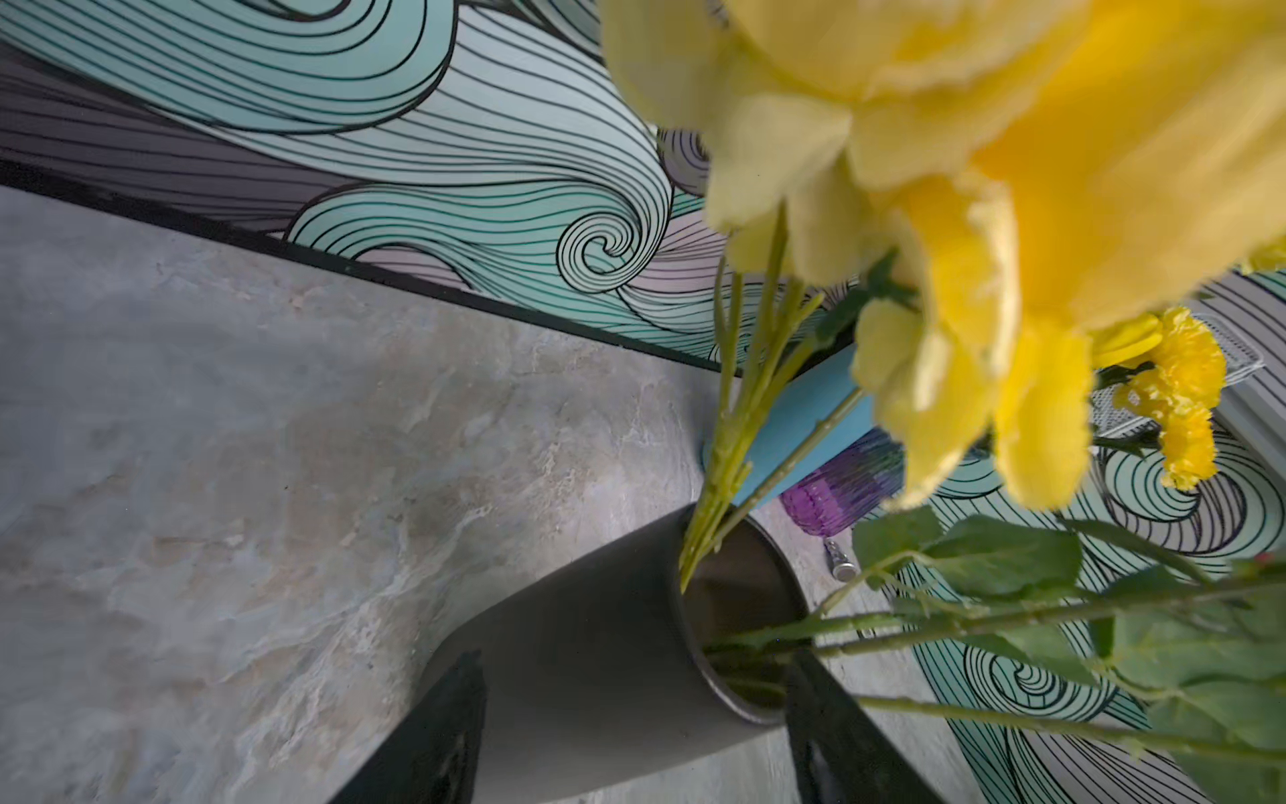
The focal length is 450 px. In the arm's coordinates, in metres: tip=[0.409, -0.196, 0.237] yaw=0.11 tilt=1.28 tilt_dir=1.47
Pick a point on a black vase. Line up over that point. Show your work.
Black vase: at (609, 701)
Going straight down, the gripper lands at: (385, 777)
Gap right in the image ≈ 0.034 m
Gap up in the image ≈ 0.008 m
Image right, in the arm's axes = (cos(yaw), sin(yaw)) = (cos(0.11), sin(0.11)) = (0.994, 0.110)
Image up, in the arm's axes = (-sin(yaw), cos(yaw)) = (-0.110, 0.994)
Move = gap right × image right + gap up × image up = 0.034 × (0.994, 0.110) + 0.008 × (-0.110, 0.994) = (0.033, 0.012) m
Goal = tip + move = (0.409, -0.196) + (0.033, 0.012) = (0.442, -0.184) m
Distance to move = √(0.033² + 0.012²) = 0.035 m
Lined up to begin with (within 0.02 m)? 0.035 ≥ 0.02, so no
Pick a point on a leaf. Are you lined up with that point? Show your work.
Leaf: at (993, 559)
Going straight down, the gripper lands at: (385, 777)
Gap right in the image ≈ 0.132 m
Gap up in the image ≈ 0.045 m
Image right, in the arm's axes = (cos(yaw), sin(yaw)) = (cos(0.11), sin(0.11)) = (0.994, 0.110)
Image up, in the arm's axes = (-sin(yaw), cos(yaw)) = (-0.110, 0.994)
Move = gap right × image right + gap up × image up = 0.132 × (0.994, 0.110) + 0.045 × (-0.110, 0.994) = (0.126, 0.059) m
Goal = tip + move = (0.409, -0.196) + (0.126, 0.059) = (0.535, -0.137) m
Distance to move = √(0.126² + 0.059²) = 0.139 m
Lined up (within 0.02 m)? 0.139 ≥ 0.02, so no
